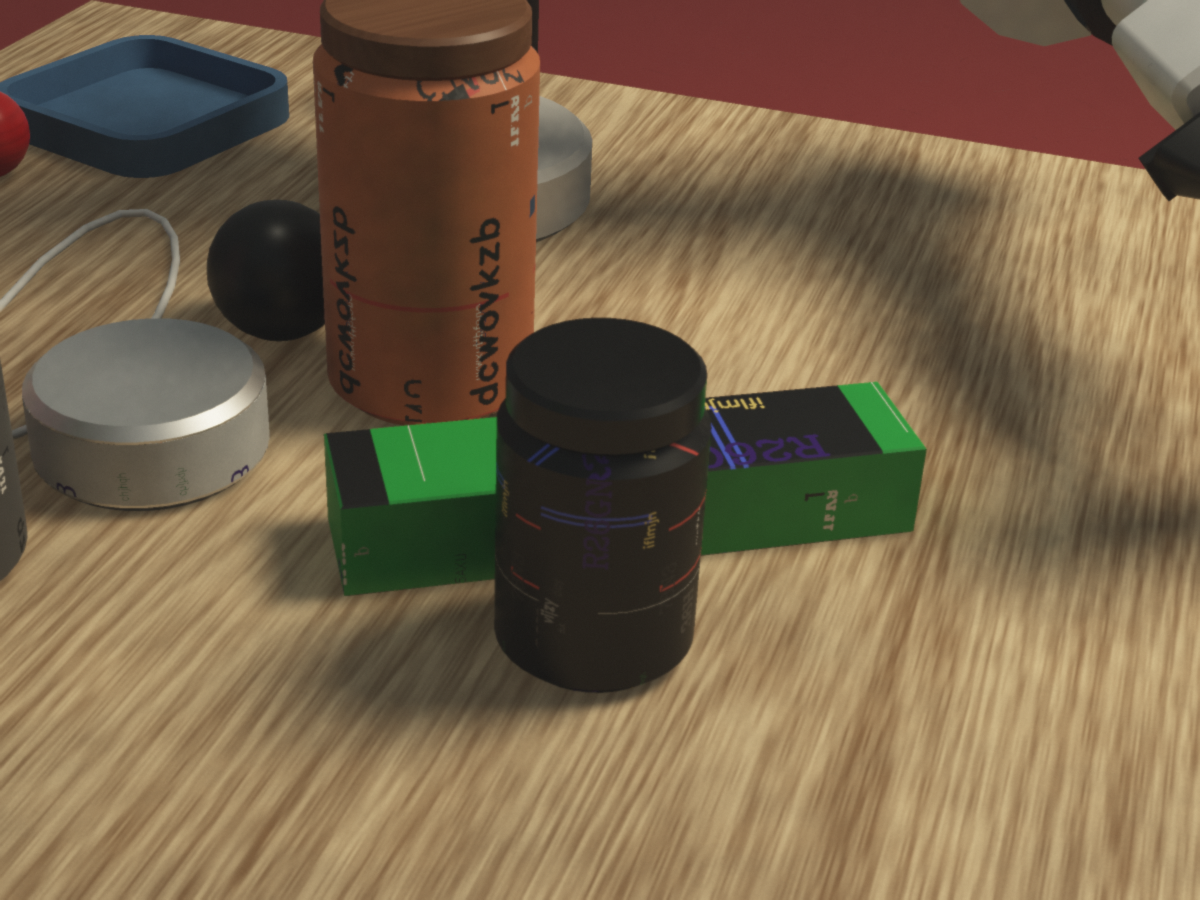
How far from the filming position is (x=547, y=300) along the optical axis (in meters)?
0.781

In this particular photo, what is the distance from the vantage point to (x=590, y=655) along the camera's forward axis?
547 millimetres

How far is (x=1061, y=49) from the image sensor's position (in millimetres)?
2886

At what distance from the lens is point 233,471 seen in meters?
0.643

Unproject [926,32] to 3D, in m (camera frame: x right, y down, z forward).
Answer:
(0.527, -0.674, 2.928)

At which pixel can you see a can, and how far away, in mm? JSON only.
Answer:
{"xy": [146, 414], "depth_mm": 623}

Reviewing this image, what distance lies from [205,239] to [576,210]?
16.9cm

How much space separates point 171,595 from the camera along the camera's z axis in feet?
1.954

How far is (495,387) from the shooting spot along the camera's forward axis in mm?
685

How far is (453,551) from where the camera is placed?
1.965ft

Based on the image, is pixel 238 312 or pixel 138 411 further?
pixel 238 312

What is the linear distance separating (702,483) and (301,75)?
53.6cm

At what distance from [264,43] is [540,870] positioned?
25.86 inches

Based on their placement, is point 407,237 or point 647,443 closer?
point 647,443

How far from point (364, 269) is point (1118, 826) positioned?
0.319 metres

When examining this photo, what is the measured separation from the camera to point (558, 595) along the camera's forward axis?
1.765ft

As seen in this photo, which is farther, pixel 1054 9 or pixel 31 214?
pixel 31 214

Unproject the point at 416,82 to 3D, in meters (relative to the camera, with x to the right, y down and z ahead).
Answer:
(-0.062, -0.124, 0.614)

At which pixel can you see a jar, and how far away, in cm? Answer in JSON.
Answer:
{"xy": [426, 201], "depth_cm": 63.3}
